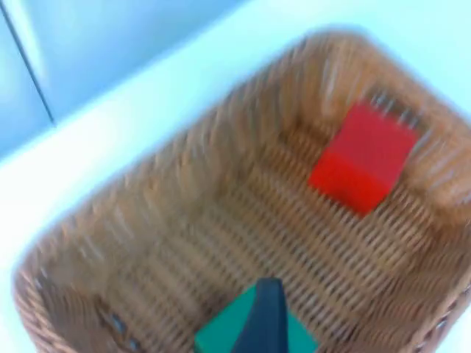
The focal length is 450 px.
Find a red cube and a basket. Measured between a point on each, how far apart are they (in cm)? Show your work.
Red cube: at (357, 170), depth ≈ 29.6 cm
Basket: at (218, 212), depth ≈ 32.8 cm
Offset across the image ≈ 9.7 cm
Depth offset = 32.8 - 29.6 = 3.2 cm
Straight-line distance = √(offset across the image² + depth offset²) = √(9.7² + 3.2²) = 10.2 cm
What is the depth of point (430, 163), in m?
0.337
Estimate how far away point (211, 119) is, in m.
0.294
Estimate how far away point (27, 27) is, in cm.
30.8
